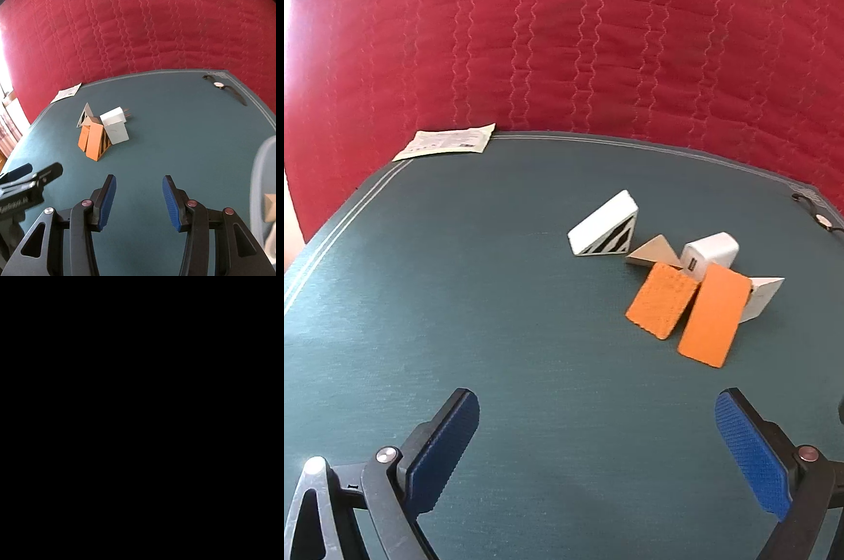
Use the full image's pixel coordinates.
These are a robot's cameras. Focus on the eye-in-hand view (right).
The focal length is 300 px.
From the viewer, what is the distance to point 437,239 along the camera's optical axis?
236mm

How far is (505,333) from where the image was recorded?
172 mm

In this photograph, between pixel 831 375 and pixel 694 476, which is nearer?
pixel 694 476

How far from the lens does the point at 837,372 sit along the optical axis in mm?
146

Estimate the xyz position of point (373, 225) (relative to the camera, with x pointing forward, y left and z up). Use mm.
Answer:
(255, 193, 58)

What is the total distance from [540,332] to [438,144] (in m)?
0.37

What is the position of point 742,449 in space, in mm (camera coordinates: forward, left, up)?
(74, -58, -56)

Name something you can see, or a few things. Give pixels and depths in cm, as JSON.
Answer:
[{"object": "green counter", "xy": [451, 329], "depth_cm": 17.3}]

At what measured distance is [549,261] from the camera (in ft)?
0.72

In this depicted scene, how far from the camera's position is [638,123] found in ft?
1.42

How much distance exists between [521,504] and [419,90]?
22.24 inches

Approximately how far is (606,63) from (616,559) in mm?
541

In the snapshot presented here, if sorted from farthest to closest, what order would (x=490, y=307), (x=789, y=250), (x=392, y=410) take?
(x=789, y=250) > (x=490, y=307) > (x=392, y=410)

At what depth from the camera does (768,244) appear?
25.7 centimetres

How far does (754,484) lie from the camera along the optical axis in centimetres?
6.1

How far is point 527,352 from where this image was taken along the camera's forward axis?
0.16 meters

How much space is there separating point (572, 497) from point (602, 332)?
3.76 inches

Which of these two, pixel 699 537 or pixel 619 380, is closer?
pixel 699 537
